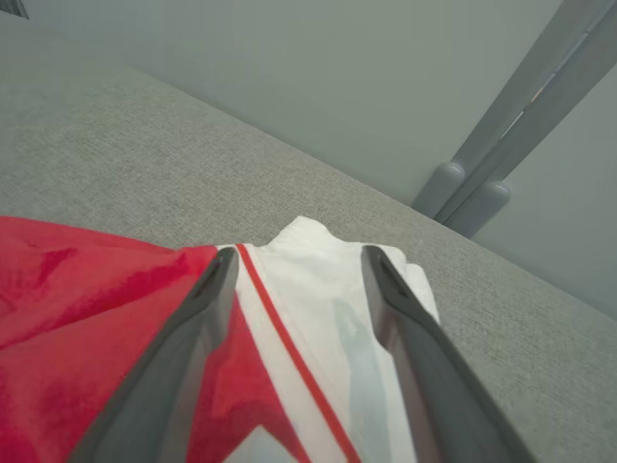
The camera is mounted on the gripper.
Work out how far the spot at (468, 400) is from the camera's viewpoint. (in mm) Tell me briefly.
The depth of the spot at (468, 400) is 63 millimeters.
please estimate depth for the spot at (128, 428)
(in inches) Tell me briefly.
In camera coordinates, the spot at (128, 428) has a depth of 2.1 inches.
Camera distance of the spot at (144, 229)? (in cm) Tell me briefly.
Looking through the camera, the spot at (144, 229) is about 17.4 centimeters away.
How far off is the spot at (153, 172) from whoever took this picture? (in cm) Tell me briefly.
The range from the camera to the spot at (153, 172) is 20.3 centimeters.
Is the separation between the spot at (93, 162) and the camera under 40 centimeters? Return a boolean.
true
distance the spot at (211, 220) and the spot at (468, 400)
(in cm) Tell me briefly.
Straight-line distance, the spot at (211, 220) to the spot at (468, 400): 16.1 centimeters.
